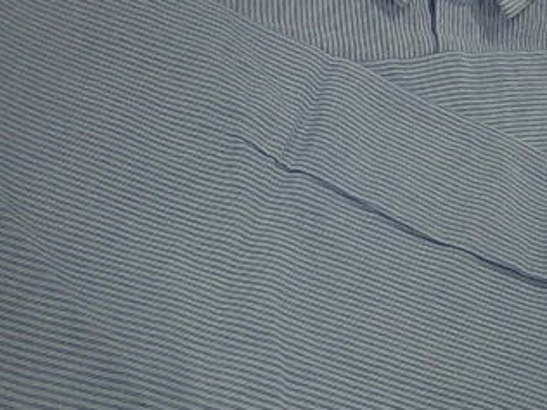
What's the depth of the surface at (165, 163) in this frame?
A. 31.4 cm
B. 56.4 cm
A
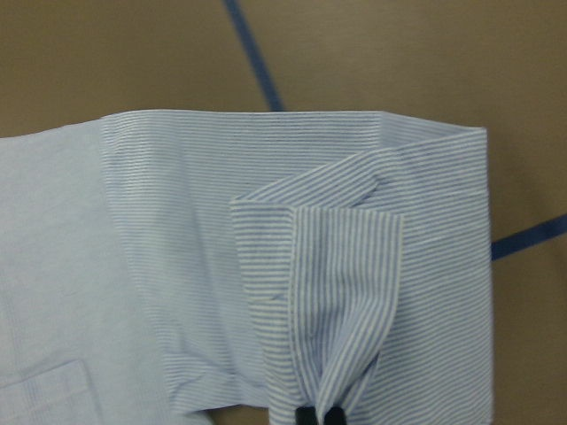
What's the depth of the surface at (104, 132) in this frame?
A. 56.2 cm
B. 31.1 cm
B
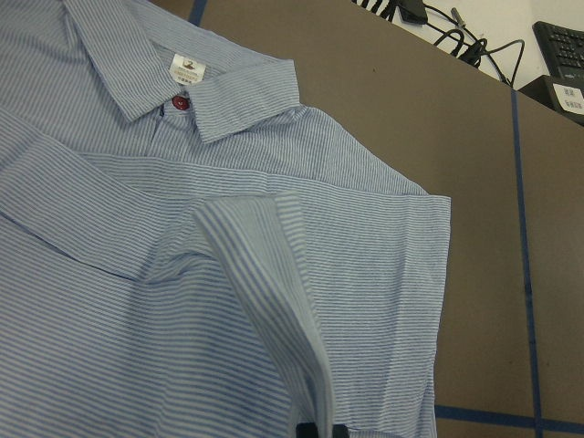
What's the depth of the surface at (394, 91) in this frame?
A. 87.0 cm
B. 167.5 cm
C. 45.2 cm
C
